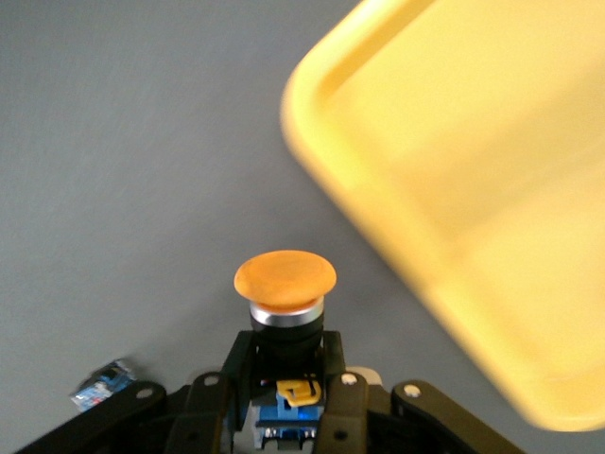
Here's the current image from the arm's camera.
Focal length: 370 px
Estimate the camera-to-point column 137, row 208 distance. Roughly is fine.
Roughly 10 inches
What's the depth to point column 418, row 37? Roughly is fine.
Roughly 8 inches
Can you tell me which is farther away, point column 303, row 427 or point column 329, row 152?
Point column 329, row 152
